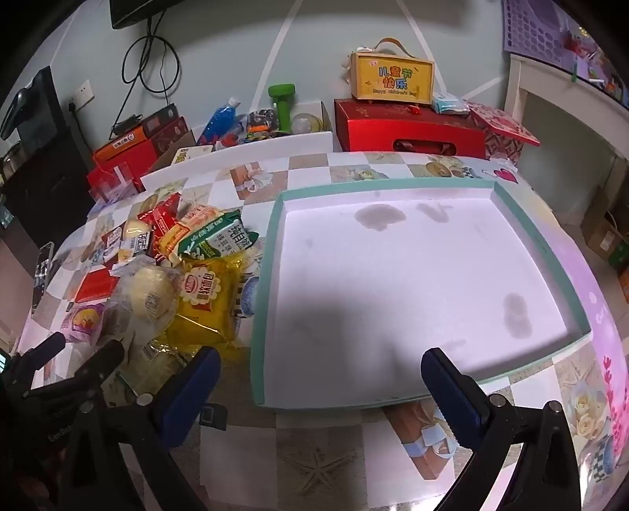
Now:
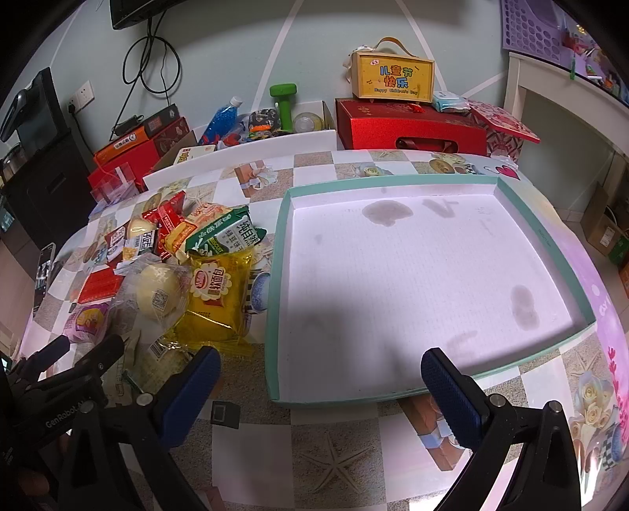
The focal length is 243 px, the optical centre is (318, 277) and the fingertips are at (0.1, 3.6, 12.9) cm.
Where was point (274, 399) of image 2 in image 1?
[259, 404]
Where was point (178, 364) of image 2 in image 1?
[168, 366]
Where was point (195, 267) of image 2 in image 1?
[186, 271]
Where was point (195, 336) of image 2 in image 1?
[185, 339]
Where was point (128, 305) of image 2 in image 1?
[122, 306]
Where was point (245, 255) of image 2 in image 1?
[236, 259]
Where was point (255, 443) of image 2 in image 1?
[241, 444]
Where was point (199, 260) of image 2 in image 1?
[191, 264]
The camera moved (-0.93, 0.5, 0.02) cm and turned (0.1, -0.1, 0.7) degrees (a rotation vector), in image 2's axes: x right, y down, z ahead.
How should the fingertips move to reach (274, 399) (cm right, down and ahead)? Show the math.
Same point in image 1: (259, 404)
Lens distortion: too large to triangulate
Depth ≈ 13.4 cm
Right of the camera ≈ -2.7 cm
Down from the camera ≈ 7.5 cm
Offset = (right, down, depth) - fingertips = (-2.7, 7.5, 13.4) - (0.1, 3.6, 12.9) = (-2.8, 3.9, 0.5) cm
Would the fingertips close on that exact spot? no
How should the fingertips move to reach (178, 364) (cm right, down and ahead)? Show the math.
Same point in image 1: (168, 366)
Lens distortion: too large to triangulate
Depth ≈ 15.6 cm
Right of the camera ≈ -10.8 cm
Down from the camera ≈ 6.7 cm
Offset = (right, down, depth) - fingertips = (-10.8, 6.7, 15.6) - (0.1, 3.6, 12.9) = (-10.9, 3.1, 2.7) cm
Would the fingertips close on that exact spot? no
